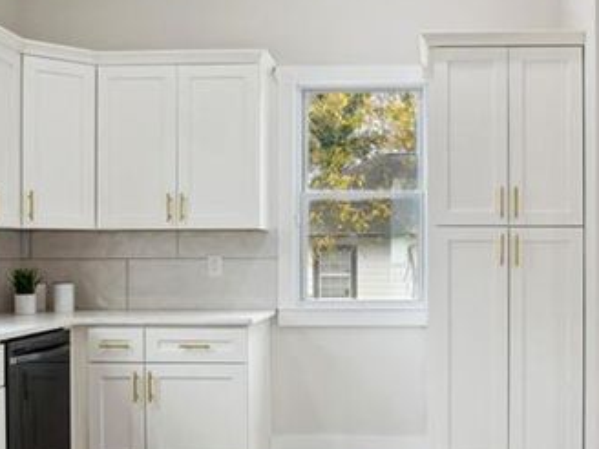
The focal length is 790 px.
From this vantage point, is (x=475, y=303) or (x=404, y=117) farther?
(x=404, y=117)

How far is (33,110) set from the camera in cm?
436

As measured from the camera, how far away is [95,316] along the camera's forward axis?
14.0ft

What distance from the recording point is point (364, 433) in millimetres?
4566

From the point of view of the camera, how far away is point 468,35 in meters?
3.85

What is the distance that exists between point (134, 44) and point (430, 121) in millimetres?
1950

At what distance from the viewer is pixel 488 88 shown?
12.7 ft

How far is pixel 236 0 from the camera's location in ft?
15.7

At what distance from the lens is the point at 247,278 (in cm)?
470

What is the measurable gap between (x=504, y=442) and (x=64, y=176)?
269 centimetres

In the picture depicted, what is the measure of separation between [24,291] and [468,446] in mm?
2537

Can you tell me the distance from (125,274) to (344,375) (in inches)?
55.4

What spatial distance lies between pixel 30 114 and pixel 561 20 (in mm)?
2921

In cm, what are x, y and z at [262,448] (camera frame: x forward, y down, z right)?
(434, 123, -19)

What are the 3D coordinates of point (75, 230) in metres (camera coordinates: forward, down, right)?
(4.72, 0.05, -1.24)

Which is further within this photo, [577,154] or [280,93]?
[280,93]

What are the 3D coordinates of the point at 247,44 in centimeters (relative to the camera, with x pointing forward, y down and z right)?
(476, -104, -28)

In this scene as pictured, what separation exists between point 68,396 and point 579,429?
8.42ft

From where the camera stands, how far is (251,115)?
173 inches

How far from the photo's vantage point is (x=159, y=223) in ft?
14.7

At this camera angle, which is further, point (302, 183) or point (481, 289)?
point (302, 183)
